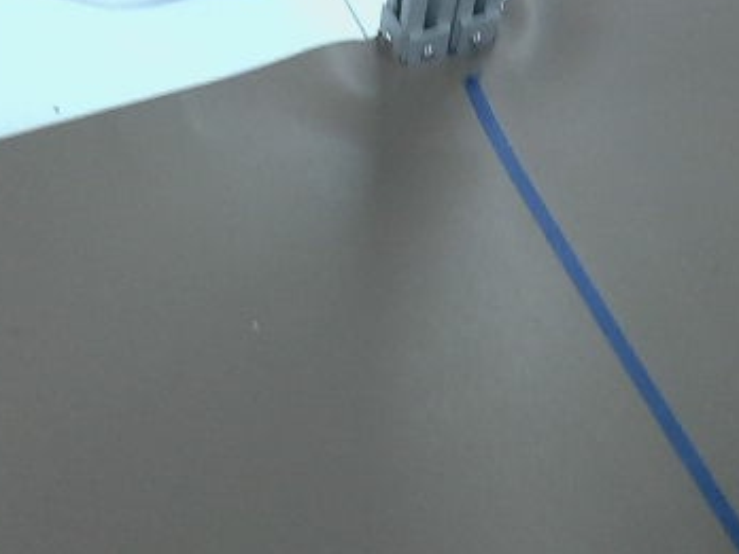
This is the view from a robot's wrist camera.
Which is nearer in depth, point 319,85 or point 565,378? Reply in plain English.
Going with point 565,378.
